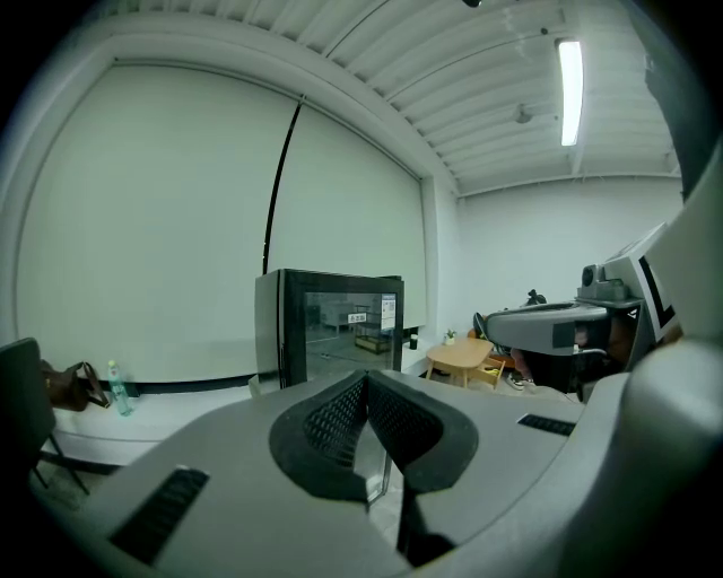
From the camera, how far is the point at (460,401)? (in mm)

60 millimetres, roughly.

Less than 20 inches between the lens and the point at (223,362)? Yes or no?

No.

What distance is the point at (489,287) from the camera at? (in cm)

Its depth is about 234.6 centimetres.

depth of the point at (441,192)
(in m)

The point at (441,192) sits about 2.129 metres away.

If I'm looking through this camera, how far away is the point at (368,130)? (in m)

1.312 metres from the camera.

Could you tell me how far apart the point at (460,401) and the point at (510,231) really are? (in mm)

Looks like 3244 millimetres.

